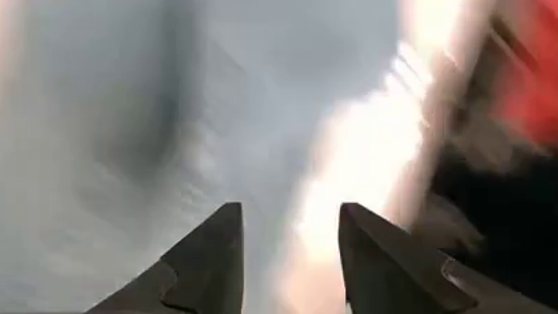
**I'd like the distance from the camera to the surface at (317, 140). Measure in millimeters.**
391

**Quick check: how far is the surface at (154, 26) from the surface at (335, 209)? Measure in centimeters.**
23.3

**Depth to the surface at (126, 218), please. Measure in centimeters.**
28.9

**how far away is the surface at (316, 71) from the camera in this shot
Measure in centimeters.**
37.7

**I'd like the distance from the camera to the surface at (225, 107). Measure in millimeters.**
324

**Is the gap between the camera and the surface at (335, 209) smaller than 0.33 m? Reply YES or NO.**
NO

